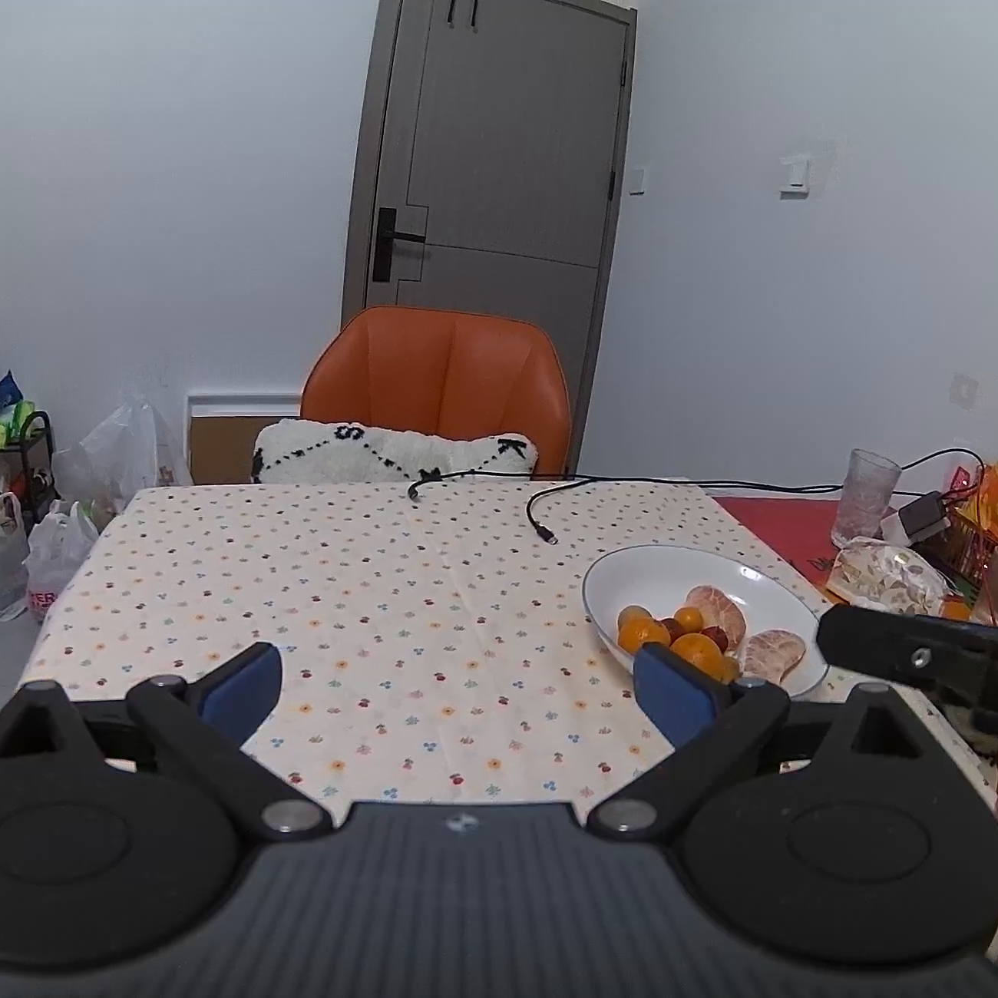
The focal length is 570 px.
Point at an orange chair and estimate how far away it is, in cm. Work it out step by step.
Pixel: (440, 384)
Endpoints: (325, 349), (571, 408)
Size in the image = √((571 - 325)² + (408 - 349)²) = 253 px
Physical size ≈ 44.3 cm
Depth = focal length × physical size / size in the image = 570 × 44.3 / 253 = 99.8 cm
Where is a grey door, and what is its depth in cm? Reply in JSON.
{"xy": [490, 154], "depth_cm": 152.8}
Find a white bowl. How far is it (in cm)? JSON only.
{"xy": [666, 565], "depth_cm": 47.8}
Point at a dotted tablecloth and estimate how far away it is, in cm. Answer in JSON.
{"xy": [390, 599], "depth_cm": 44.1}
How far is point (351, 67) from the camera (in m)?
1.308
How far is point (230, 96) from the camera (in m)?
1.257
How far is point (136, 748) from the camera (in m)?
0.084
